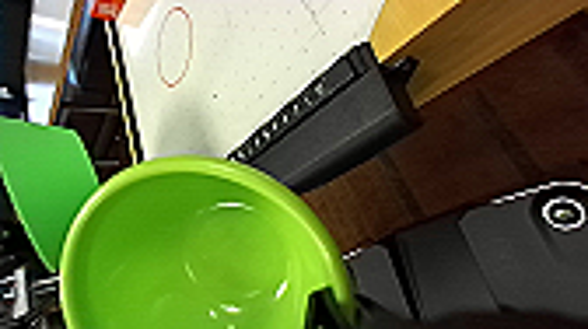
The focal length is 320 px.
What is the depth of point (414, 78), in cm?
28.0
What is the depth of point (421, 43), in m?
0.227
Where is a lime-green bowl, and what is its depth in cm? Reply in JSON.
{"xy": [201, 250], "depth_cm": 17.3}
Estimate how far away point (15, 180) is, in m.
0.311
